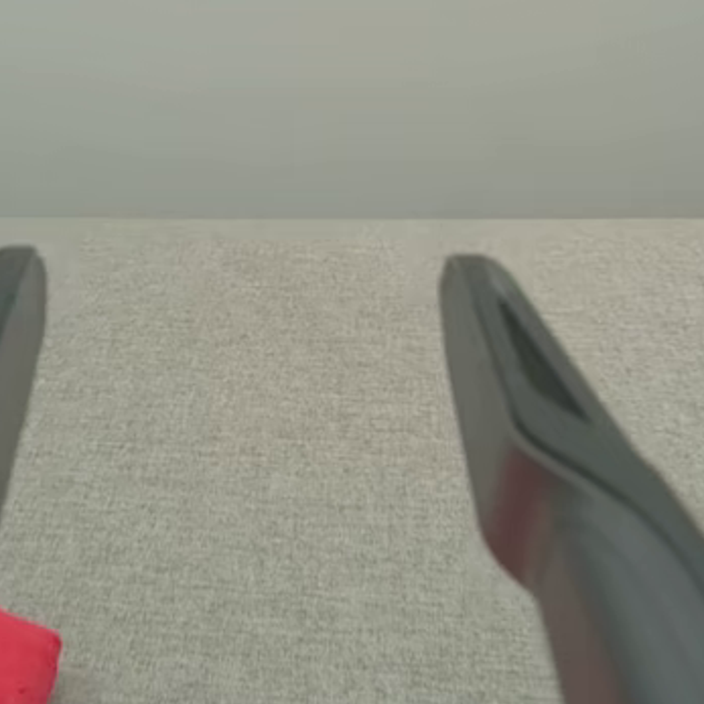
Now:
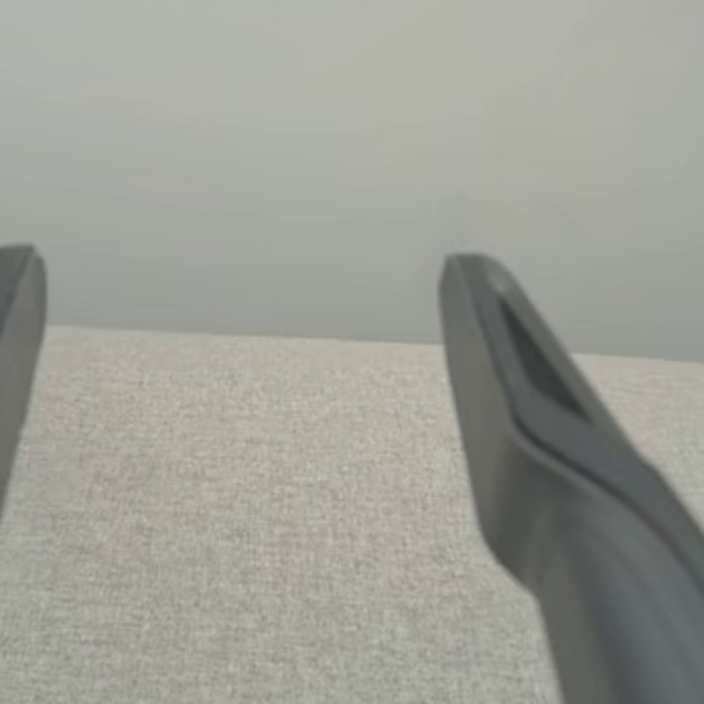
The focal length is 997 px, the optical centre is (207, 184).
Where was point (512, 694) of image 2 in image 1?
out of view
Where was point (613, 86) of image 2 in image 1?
out of view
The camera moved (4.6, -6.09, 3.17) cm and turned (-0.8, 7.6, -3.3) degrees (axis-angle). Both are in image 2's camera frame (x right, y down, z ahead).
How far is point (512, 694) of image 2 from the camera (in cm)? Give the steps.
Same point in image 1: out of view, so can't triangulate
Depth ≈ 29.4 cm
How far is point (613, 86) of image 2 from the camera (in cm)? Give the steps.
Same point in image 1: out of view, so can't triangulate
Depth ≈ 56.7 cm
